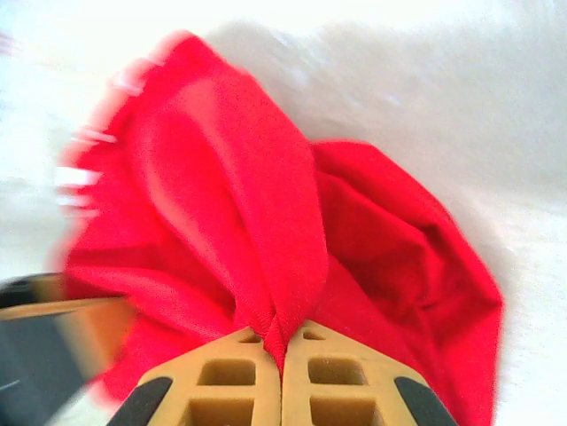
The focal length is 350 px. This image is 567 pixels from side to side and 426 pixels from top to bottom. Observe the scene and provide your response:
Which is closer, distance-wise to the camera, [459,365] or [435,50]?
[459,365]

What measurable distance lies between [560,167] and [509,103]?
0.038 m

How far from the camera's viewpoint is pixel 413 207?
6.95 inches

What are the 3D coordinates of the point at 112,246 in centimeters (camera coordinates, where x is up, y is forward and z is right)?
(-2.1, 20.2, -9.9)

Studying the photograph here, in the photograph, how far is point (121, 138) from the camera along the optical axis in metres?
0.212

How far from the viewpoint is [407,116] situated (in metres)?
0.198

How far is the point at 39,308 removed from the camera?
0.180m

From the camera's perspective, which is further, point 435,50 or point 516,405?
point 435,50

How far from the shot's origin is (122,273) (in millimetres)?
193

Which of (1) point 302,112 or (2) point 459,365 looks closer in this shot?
(2) point 459,365

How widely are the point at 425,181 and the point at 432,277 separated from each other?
0.052 metres

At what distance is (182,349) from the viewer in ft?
0.601

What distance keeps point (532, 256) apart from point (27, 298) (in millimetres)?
303

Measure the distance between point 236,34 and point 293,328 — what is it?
0.250m

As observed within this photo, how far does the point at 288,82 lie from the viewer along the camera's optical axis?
0.241 m

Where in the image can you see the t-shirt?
(266,222)

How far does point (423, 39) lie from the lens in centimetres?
19.5

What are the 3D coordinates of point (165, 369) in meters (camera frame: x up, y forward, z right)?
(-0.030, 0.067, -0.022)
